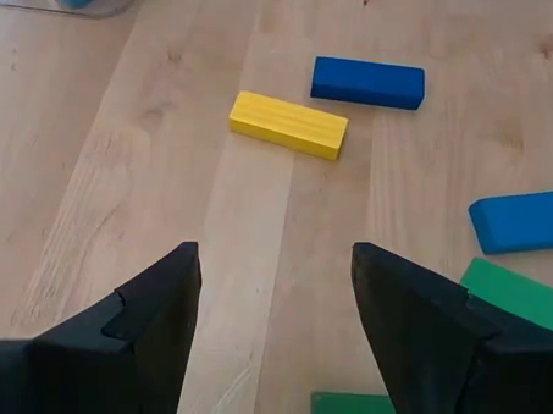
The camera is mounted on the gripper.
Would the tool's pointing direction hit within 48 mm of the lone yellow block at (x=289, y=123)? yes
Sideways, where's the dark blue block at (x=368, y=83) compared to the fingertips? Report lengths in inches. right: 3 in
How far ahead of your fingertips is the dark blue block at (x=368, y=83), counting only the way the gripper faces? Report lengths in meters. 0.17 m
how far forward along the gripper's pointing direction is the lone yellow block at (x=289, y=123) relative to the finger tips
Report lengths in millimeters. 151 mm
